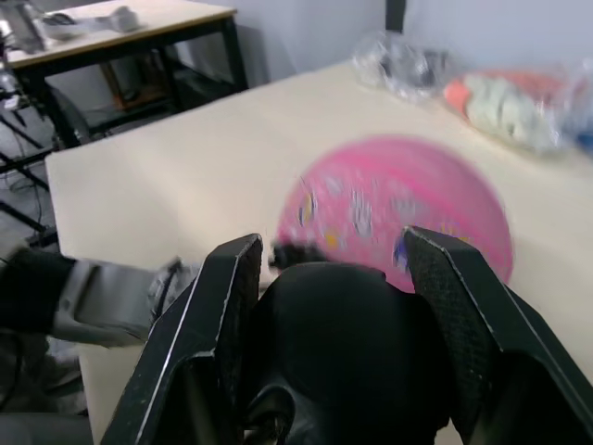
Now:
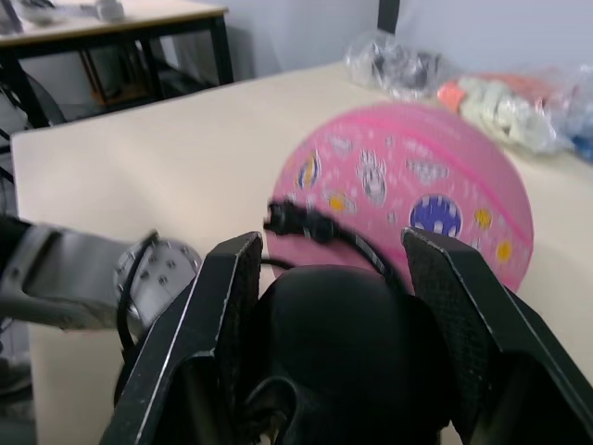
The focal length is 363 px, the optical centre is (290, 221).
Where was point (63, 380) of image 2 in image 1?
[109, 386]
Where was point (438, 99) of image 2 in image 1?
[445, 98]
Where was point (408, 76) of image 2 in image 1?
[414, 75]
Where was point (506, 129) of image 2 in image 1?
[510, 130]
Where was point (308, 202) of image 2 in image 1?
[307, 238]
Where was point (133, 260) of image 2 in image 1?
[162, 287]
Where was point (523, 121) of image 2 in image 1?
[526, 123]
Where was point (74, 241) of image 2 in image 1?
[111, 273]
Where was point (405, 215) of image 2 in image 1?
[389, 246]
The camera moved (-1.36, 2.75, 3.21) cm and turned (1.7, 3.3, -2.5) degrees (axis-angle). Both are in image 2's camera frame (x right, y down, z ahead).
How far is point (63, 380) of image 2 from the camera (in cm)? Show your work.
Same point in image 1: (109, 386)
Lens distortion: small
Without the rotation = (109, 386) rotated by (-1.7, -3.3, 2.5) degrees = (72, 396)
Parallax in y = 396 − 380 = 16 px
Pixels from centre = 396 − 221 = 175 px
Depth = (focal length × move down − pixels from centre × move ahead) / parallax = (363 × 2.75 − 175 × 3.21) / 16 = (998.25 − 561.75) / 16 = 436.5 / 16 = 27.3 cm
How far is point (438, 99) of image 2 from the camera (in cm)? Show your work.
Same point in image 1: (445, 98)
Lens distortion: small
Without the rotation = (445, 98) rotated by (-1.7, -3.3, 2.5) degrees = (424, 119)
Parallax in y = 119 − 99 = 20 px
Pixels from centre = 119 − 221 = -102 px
Depth = (focal length × move down − pixels from centre × move ahead) / parallax = (363 × 2.75 − (-102) × 3.21) / 20 = (998.25 − (-327.42)) / 20 = 1325.67 / 20 = 66.3 cm
